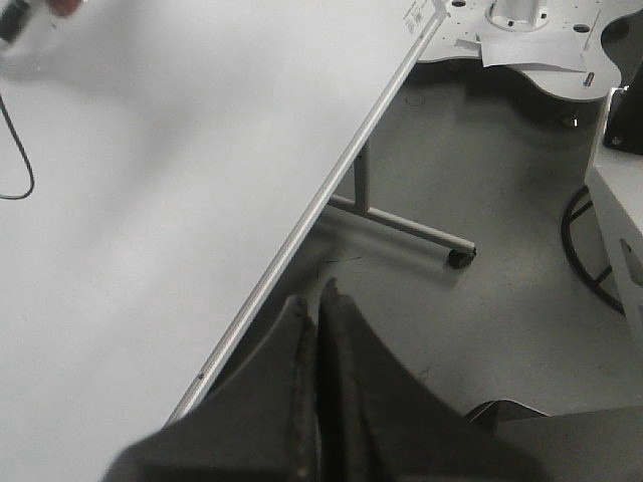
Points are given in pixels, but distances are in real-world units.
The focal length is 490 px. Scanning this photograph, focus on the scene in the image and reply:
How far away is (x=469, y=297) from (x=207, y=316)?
1005 mm

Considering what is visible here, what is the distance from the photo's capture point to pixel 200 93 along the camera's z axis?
426 millimetres

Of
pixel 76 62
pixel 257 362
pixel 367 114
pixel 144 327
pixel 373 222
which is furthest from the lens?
pixel 373 222

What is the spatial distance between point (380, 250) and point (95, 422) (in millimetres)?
1101

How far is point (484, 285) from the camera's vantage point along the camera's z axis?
1317 millimetres

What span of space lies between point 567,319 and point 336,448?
4.349 feet

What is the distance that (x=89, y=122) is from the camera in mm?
361

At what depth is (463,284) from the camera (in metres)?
1.32

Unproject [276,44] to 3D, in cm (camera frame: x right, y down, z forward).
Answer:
(-4.5, -17.2, 48.9)

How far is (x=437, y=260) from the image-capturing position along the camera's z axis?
4.507 feet

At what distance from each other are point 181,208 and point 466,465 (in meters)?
0.38

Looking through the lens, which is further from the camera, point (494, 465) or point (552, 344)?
point (552, 344)

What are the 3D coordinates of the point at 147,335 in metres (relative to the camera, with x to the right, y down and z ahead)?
(-0.137, 0.092, 0.388)

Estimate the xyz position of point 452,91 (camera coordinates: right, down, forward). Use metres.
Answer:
(0.472, -0.461, 1.794)

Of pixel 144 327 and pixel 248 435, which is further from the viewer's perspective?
pixel 144 327

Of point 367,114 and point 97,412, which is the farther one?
point 367,114

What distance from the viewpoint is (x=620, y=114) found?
43.6 cm

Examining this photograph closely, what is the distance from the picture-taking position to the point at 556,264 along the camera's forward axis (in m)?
1.34

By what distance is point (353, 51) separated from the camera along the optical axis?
1.888 feet

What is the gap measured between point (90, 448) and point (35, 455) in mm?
37

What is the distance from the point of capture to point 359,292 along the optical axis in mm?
1331

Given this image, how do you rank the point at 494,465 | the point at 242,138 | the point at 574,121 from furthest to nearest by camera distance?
the point at 574,121
the point at 242,138
the point at 494,465

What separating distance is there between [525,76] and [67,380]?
1.65 metres
